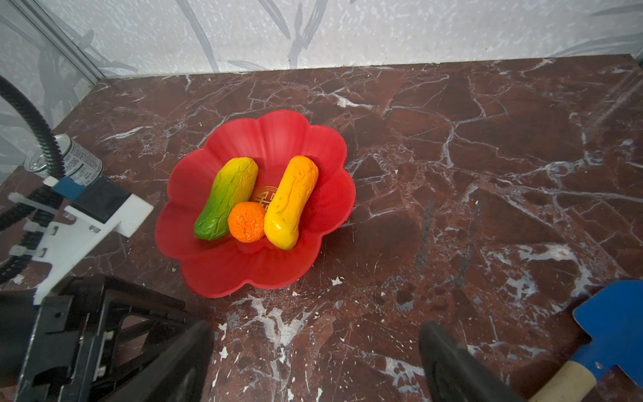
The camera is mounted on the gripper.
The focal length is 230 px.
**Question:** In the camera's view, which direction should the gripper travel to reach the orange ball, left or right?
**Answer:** Left

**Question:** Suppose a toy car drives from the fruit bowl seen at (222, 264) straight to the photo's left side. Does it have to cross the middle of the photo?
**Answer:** No

